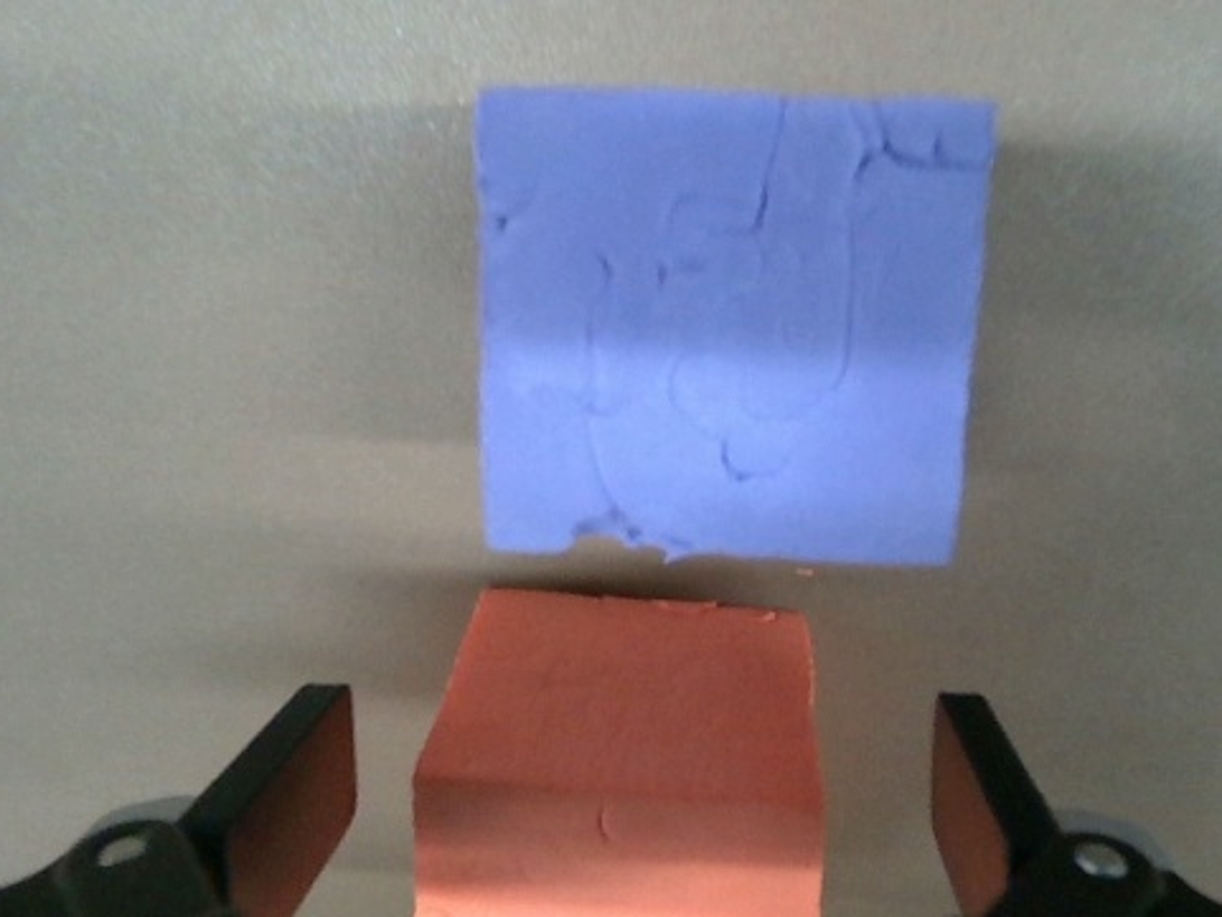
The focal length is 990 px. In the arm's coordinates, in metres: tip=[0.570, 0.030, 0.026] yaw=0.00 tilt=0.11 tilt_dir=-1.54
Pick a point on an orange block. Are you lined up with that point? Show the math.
Orange block: at (618, 786)
Spot straight below the gripper: (644, 748)
Offset right in the image ≈ -0.002 m
Offset up in the image ≈ 0.010 m, after correcting for the viewing angle (in raw pixels, the point is below the landing spot)
Image right, in the arm's axes = (cos(yaw), sin(yaw)) = (cos(0.00), sin(0.00)) = (1.000, 0.000)
Image up, in the arm's axes = (-sin(yaw), cos(yaw)) = (0.000, 1.000)
Move = offset right * image right + offset up * image up = -0.002 * (1.000, 0.000) + 0.010 * (0.000, 1.000) = (-0.002, 0.010) m
New position = tip + move = (0.570, 0.030) + (-0.002, 0.010) = (0.568, 0.040) m
Distance to move = sqrt((-0.002)^2 + 0.010^2) = 0.010 m
Lined up (within 0.02 m)? 0.010 < 0.02, so yes
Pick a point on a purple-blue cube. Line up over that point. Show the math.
Purple-blue cube: at (732, 356)
Spot straight below the gripper: (644, 748)
Offset right in the image ≈ 0.015 m
Offset up in the image ≈ 0.072 m
Image right, in the arm's axes = (cos(yaw), sin(yaw)) = (cos(0.00), sin(0.00)) = (1.000, 0.000)
Image up, in the arm's axes = (-sin(yaw), cos(yaw)) = (0.000, 1.000)
Move = offset right * image right + offset up * image up = 0.015 * (1.000, 0.000) + 0.072 * (0.000, 1.000) = (0.015, 0.072) m
New position = tip + move = (0.570, 0.030) + (0.015, 0.072) = (0.585, 0.102) m
Distance to move = sqrt(0.015^2 + 0.072^2) = 0.074 m
Lined up to begin with (within 0.02 m)? 0.074 >= 0.02, so no
